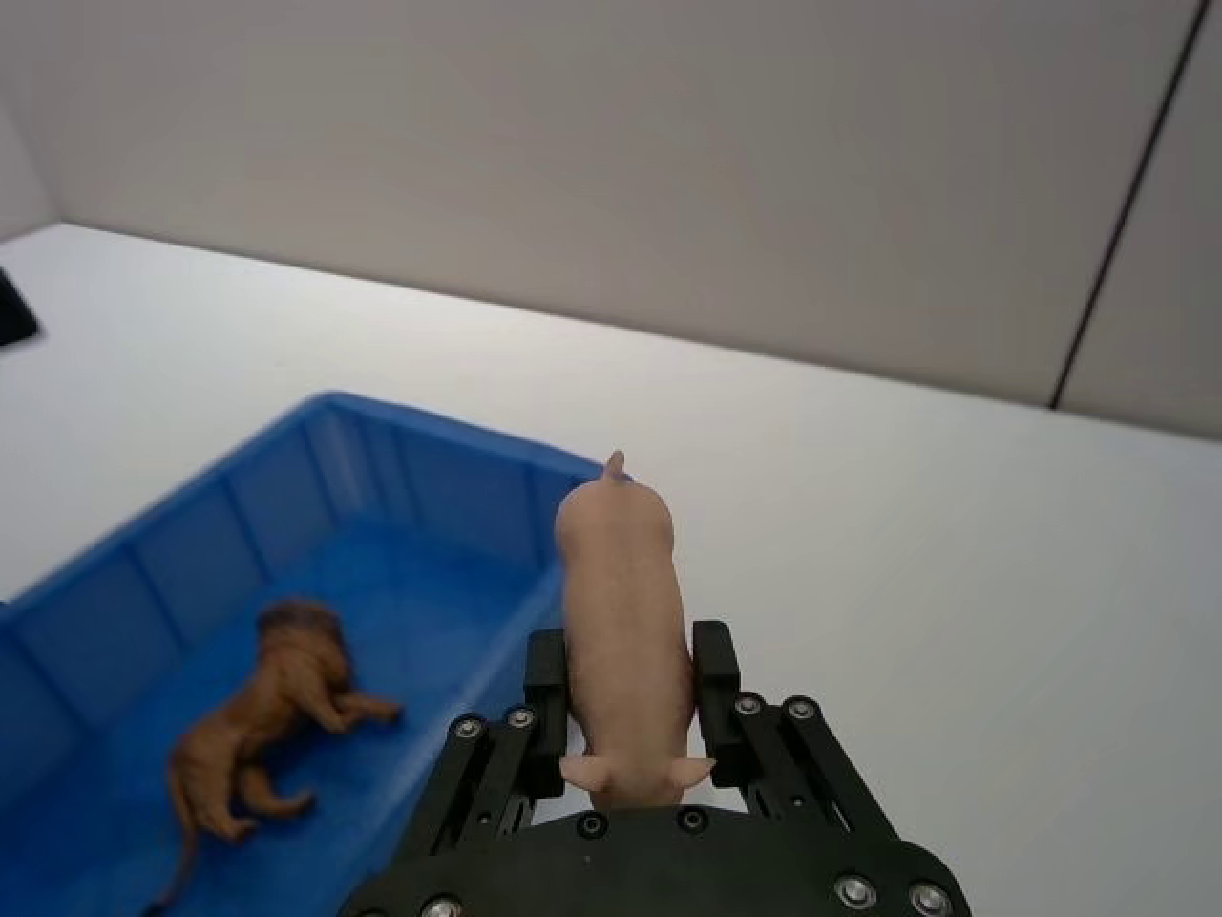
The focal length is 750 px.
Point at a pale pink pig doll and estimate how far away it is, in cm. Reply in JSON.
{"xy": [621, 619], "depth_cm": 15.5}
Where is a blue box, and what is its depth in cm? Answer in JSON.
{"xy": [231, 537], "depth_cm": 33.4}
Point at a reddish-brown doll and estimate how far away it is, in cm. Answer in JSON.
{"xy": [258, 734], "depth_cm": 27.1}
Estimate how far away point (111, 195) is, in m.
0.726
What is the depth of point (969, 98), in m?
0.390
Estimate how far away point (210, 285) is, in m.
0.645
